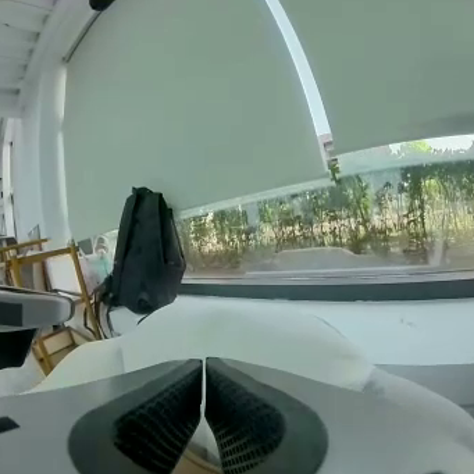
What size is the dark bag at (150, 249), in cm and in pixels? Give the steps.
True size ≈ 42.8 cm
Edge pixels: (133, 312), (165, 201)
Size in the image = √((165 - 133)² + (312 - 201)²) = 116 px
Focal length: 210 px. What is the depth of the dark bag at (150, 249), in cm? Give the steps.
Distance from the camera = focal length · true size / size in the image = 210 · 42.8 / 116 = 77.5 cm
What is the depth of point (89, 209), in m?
1.23
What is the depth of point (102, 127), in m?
1.04
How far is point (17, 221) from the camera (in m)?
2.41
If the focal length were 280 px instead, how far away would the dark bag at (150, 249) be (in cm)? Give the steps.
Distance from the camera = focal length · true size / size in the image = 280 · 42.8 / 116 = 103.3 cm
